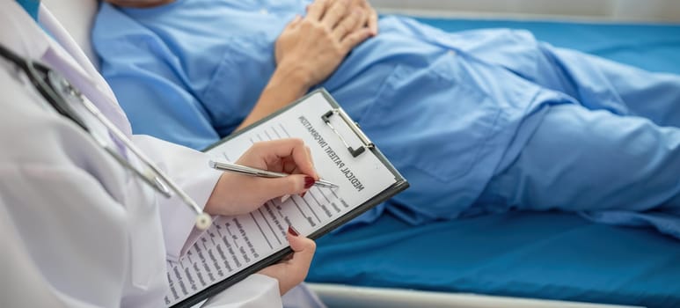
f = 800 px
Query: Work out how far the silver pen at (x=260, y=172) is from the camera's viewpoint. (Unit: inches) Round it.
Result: 31 inches
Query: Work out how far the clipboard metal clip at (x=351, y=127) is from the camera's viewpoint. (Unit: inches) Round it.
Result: 34 inches
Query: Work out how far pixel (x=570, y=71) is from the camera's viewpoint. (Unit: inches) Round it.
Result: 45 inches
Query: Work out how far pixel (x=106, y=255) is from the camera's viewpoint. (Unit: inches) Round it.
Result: 25 inches
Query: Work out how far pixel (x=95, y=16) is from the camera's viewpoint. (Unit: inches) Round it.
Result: 45 inches
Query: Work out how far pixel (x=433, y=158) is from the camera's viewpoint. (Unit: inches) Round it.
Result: 41 inches
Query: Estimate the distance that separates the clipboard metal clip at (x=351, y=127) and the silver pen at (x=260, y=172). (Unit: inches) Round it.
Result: 5 inches
